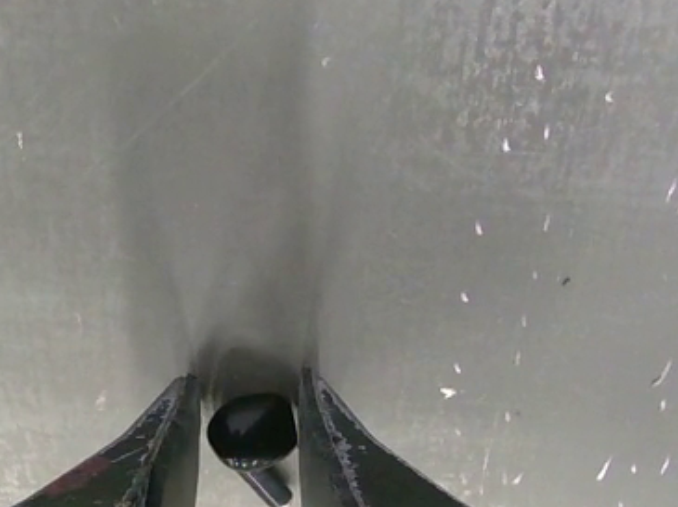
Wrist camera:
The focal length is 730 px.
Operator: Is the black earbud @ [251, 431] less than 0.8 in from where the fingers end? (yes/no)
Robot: yes
